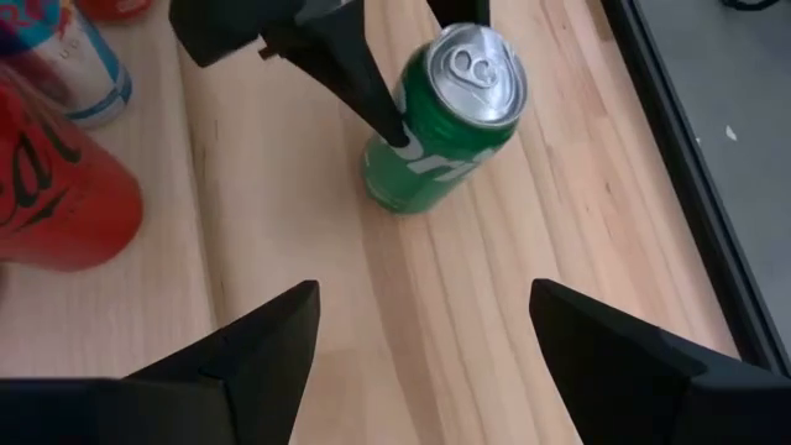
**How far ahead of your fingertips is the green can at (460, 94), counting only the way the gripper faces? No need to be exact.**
10 centimetres

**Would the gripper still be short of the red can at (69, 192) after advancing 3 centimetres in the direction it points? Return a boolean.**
True

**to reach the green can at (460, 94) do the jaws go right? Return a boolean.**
True

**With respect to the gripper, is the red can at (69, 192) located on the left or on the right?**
Left

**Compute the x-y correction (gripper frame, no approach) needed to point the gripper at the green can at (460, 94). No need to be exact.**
Right 2 centimetres and up 5 centimetres

